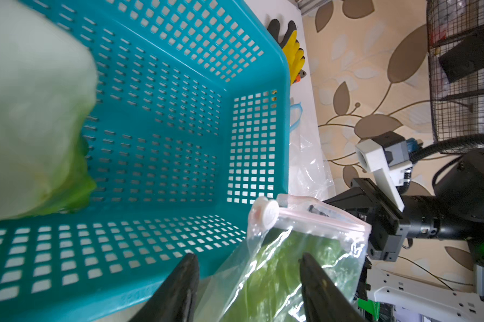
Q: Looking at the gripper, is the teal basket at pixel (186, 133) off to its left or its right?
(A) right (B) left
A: B
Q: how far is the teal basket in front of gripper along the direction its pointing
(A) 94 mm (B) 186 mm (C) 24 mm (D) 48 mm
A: B
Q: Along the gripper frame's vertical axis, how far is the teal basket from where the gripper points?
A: 3 mm up.
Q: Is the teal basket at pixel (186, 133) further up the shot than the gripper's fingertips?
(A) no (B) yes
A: B
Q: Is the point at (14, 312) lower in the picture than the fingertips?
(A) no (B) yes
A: B
